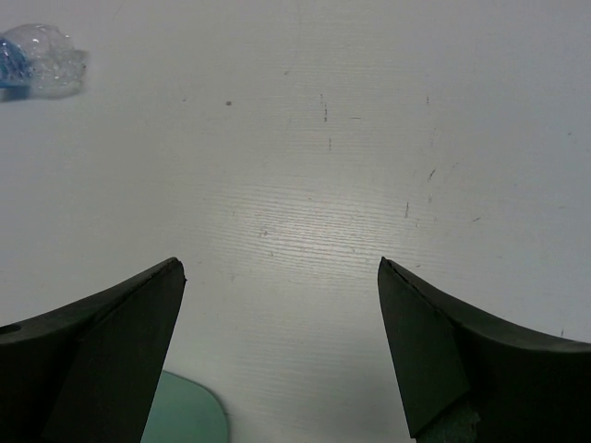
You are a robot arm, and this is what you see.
Operator: From where this photo was taken, how far away is pixel column 487, row 365?
Options: 2.7 inches | 8.2 inches | 1.5 inches | 4.7 inches
Robot: 2.7 inches
Operator: what depth is pixel column 236, row 393 at
Options: 13.7 inches | 64.5 inches | 140.0 inches | 29.7 inches
Robot: 13.7 inches
Operator: please estimate depth for pixel column 373, row 101
Options: 15.0 inches | 7.6 inches
Robot: 15.0 inches
Operator: How far back from the lens is pixel column 209, row 155?
Options: 15.8 inches | 7.9 inches | 3.9 inches
Robot: 15.8 inches
